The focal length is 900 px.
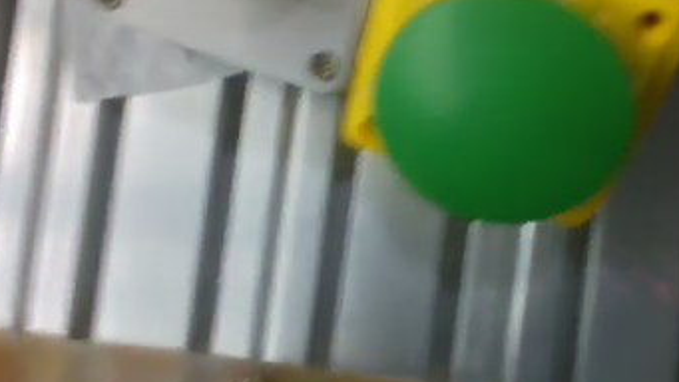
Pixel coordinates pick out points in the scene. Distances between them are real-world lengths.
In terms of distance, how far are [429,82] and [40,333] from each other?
0.17 meters

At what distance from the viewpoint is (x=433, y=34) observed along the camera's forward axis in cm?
19.8

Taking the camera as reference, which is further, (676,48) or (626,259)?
(626,259)

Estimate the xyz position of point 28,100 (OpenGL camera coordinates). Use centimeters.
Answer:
(-10.4, 3.0, -30.4)

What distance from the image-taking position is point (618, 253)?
29.3cm

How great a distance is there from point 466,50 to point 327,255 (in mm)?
119

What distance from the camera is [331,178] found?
29.8 cm

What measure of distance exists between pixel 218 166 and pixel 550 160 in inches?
5.21

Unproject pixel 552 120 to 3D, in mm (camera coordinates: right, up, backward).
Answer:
(47, 16, -198)

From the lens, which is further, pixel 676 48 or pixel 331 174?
pixel 331 174

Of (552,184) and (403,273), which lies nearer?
(552,184)

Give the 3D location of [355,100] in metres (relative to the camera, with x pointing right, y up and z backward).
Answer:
(0.004, 0.024, -0.235)

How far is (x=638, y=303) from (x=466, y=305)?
0.06 metres

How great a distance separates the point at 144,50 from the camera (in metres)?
0.30

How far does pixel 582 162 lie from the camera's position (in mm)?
203

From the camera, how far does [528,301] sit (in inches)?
11.58

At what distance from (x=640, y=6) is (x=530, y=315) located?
4.83 inches

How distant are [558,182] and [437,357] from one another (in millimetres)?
108

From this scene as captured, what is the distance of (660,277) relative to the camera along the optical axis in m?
0.29

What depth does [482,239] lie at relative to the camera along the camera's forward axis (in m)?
0.29

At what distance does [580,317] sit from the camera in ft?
0.96
